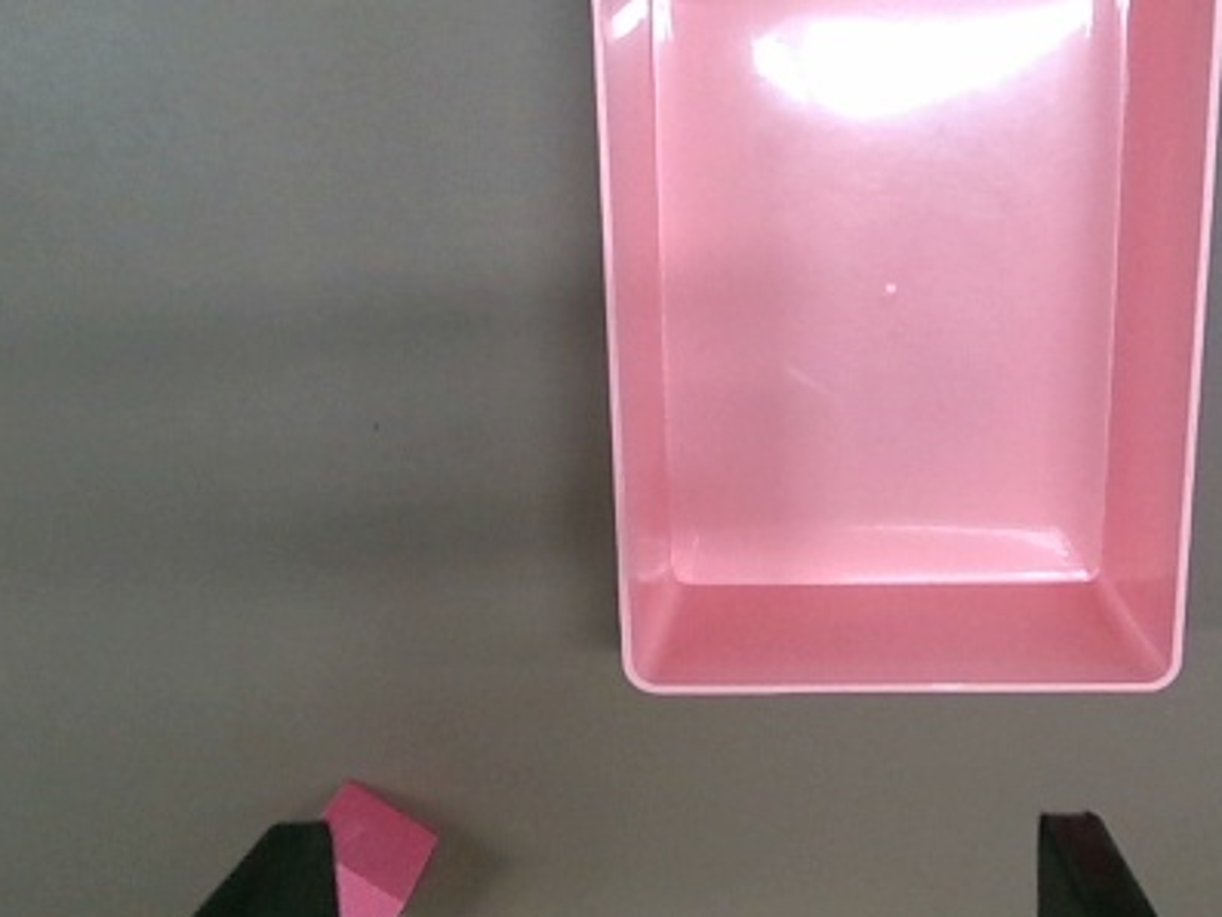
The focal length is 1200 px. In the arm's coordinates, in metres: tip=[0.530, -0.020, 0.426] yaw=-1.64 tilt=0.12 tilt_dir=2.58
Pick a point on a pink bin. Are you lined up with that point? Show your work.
Pink bin: at (1174, 272)
Where the gripper would land: (785, 327)
Offset right in the picture ~ 0.165 m
Offset up in the picture ~ 0.035 m
Picture right, in the arm's axes = (cos(yaw), sin(yaw)) = (cos(-1.64), sin(-1.64)) = (-0.069, -0.998)
Picture up, in the arm's axes = (-sin(yaw), cos(yaw)) = (0.998, -0.069)
Move = offset right * picture right + offset up * picture up = 0.165 * (-0.069, -0.998) + 0.035 * (0.998, -0.069) = (0.024, -0.167) m
Target = tip + move = (0.530, -0.020) + (0.024, -0.167) = (0.554, -0.187) m
Distance to move = sqrt(0.024**2 + (-0.167)**2) = 0.169 m
Lined up (within 0.02 m)? 0.169 >= 0.02, so no
